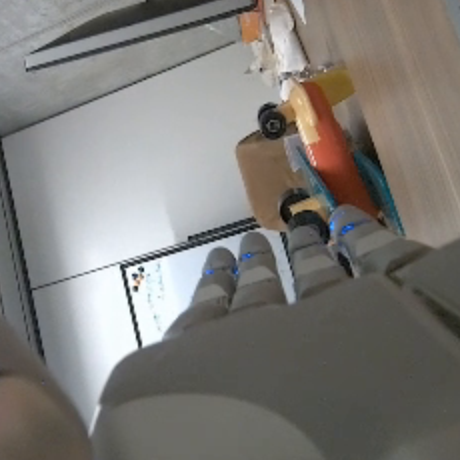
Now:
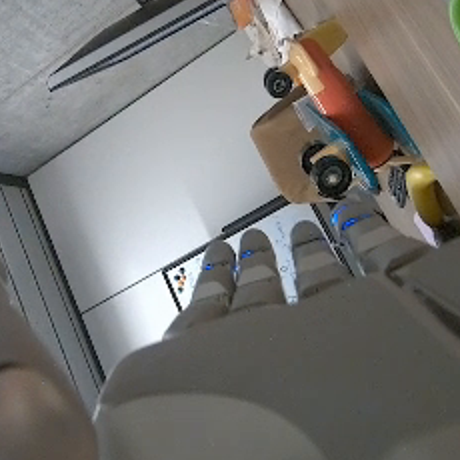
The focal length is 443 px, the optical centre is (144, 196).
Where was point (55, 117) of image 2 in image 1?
[41, 83]
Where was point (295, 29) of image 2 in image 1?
[300, 61]
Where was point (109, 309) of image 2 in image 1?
[61, 290]
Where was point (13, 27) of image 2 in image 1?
out of view
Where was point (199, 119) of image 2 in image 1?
[187, 120]
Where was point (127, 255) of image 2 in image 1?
[89, 241]
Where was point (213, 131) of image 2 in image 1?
[199, 135]
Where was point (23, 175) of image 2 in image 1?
out of view
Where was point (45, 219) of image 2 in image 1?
[12, 185]
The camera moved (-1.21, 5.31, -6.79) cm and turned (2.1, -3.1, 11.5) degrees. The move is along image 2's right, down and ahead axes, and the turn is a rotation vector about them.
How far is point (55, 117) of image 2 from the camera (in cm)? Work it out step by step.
Match in image 1: (41, 83)
Lens distortion: small, but non-square pixels can throw off triangulation
Depth: about 239.1 cm
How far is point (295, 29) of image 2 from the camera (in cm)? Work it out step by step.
Match in image 1: (300, 61)
Lens distortion: small, but non-square pixels can throw off triangulation
Depth: about 103.0 cm
